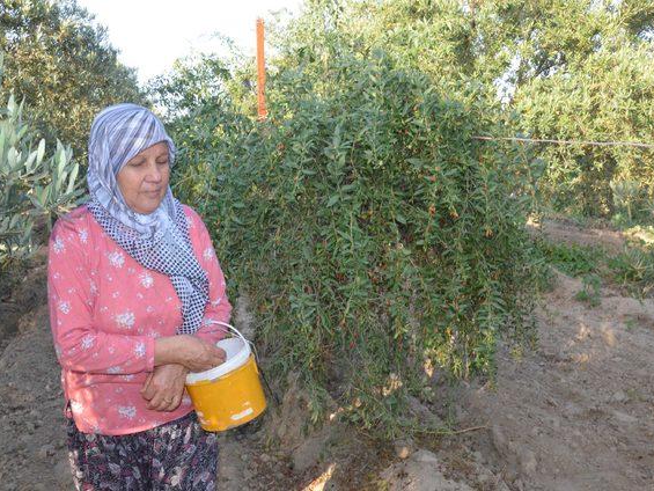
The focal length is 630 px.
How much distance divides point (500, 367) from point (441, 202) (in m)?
2.51

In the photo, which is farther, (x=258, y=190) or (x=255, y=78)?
(x=255, y=78)

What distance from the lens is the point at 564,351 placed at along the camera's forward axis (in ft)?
16.9

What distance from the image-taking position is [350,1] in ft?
36.0

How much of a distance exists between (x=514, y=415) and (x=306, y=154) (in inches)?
91.0

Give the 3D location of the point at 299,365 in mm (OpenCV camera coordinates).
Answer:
(-130, 559, 2964)

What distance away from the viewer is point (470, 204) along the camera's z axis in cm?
274

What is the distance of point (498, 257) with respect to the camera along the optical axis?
290cm

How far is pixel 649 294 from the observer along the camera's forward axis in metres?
6.79

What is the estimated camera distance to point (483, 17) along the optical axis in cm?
995

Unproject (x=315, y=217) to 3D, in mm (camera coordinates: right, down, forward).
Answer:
(-49, -120, 2674)

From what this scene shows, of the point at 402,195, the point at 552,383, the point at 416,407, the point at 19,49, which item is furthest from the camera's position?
the point at 19,49

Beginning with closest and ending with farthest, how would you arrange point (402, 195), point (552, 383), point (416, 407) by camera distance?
point (402, 195), point (416, 407), point (552, 383)

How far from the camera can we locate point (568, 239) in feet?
30.2

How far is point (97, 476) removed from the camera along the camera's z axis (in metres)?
1.97

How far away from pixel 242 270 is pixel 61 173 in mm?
1077

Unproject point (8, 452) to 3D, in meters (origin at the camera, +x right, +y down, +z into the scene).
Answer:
(-1.93, 1.25, 3.86)

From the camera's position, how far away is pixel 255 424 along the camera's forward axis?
3.93 m

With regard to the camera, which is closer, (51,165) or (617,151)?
(51,165)

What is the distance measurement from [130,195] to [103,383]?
0.58m

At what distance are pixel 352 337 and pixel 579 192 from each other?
909 cm

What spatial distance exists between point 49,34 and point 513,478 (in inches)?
316

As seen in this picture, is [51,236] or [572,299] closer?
[51,236]
